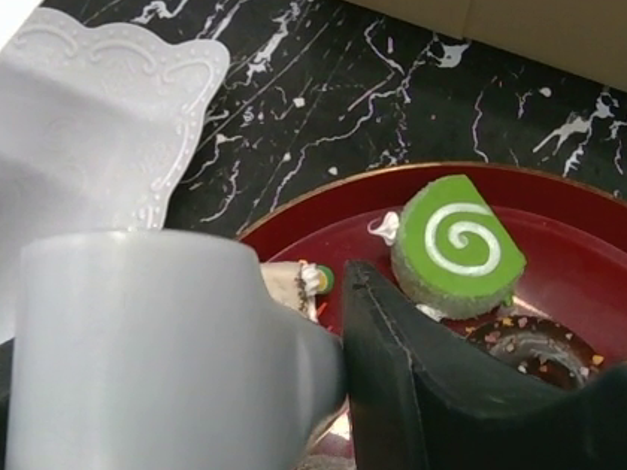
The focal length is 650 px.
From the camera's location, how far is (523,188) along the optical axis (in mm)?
315

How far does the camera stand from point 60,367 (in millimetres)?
71

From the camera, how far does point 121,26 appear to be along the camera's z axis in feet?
1.208

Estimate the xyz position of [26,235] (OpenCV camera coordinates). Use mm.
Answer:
(-154, 0, 339)

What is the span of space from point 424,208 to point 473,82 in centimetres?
10.8

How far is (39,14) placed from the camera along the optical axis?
391mm

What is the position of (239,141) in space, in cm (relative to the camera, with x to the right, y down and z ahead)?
(-4.2, -5.3, 35.9)

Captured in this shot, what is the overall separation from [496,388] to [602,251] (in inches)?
10.44

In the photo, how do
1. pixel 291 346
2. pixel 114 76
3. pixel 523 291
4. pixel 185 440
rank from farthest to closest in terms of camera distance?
pixel 114 76
pixel 523 291
pixel 291 346
pixel 185 440

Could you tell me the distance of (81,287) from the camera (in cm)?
7.3

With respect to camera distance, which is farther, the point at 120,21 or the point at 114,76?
the point at 120,21

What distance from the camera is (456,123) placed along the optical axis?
355mm

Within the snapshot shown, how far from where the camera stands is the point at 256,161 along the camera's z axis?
0.353 m

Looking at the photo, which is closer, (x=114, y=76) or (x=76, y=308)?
(x=76, y=308)

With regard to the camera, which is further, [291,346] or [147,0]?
[147,0]

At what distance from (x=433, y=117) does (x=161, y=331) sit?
305 mm

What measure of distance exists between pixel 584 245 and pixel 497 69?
113 millimetres

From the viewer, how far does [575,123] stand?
35.0 centimetres

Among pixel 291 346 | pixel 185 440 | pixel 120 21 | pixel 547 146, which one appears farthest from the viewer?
pixel 120 21

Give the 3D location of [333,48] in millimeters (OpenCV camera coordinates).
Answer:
(12, -111, 379)

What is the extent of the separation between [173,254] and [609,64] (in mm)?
316

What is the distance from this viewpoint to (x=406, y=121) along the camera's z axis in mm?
357
